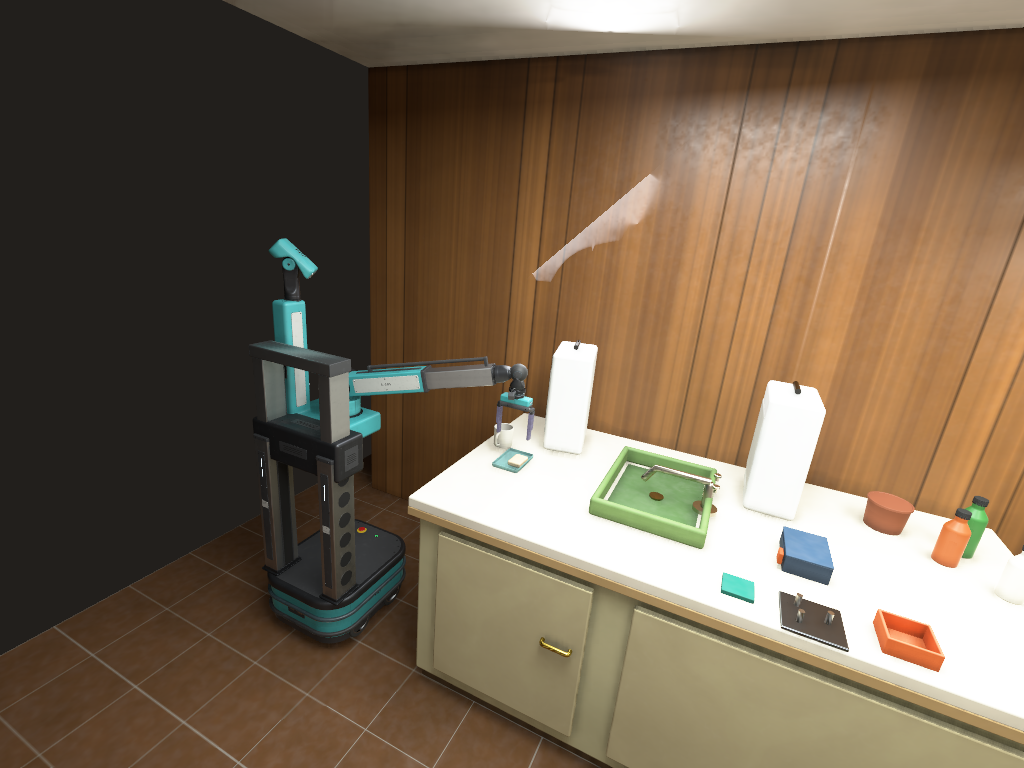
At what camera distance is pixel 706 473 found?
207.3 centimetres

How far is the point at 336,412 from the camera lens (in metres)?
1.854

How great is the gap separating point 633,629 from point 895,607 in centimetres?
76.2

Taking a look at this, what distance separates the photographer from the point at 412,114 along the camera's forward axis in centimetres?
262.9

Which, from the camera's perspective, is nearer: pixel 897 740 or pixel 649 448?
pixel 897 740

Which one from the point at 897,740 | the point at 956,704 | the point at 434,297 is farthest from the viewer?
the point at 434,297

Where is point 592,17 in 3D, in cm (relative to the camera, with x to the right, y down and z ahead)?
(29.7, -135.3, 181.0)

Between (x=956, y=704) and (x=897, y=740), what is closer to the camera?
(x=956, y=704)

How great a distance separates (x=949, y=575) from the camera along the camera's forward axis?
1.611m

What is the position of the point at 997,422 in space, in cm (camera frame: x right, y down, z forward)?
(186.8, 14.8, 188.7)

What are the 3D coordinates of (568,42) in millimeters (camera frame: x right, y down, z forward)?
(239, -1443, 2072)

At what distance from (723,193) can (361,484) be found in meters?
2.878

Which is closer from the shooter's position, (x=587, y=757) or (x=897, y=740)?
(x=897, y=740)

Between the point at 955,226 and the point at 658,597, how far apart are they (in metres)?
1.735

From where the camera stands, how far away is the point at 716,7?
1.651 m

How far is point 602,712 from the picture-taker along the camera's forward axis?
1.695 m

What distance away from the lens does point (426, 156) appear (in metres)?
2.654

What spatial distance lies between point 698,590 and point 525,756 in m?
0.981

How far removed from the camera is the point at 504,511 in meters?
1.757

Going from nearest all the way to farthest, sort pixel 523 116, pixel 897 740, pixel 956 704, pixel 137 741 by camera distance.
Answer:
pixel 956 704 < pixel 897 740 < pixel 137 741 < pixel 523 116

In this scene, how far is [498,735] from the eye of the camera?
1.871 m

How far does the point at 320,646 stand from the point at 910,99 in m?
3.201

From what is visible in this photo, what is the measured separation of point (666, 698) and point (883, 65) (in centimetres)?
232.1
